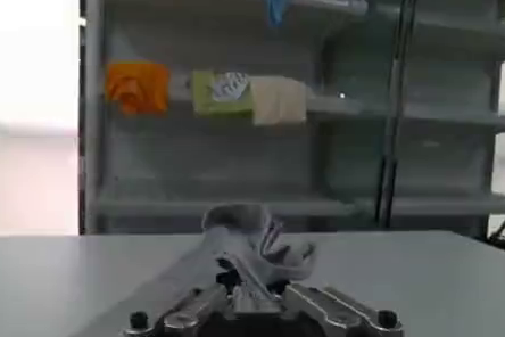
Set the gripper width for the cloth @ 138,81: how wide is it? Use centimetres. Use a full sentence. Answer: The width across the cloth @ 138,81 works out to 17.8cm.
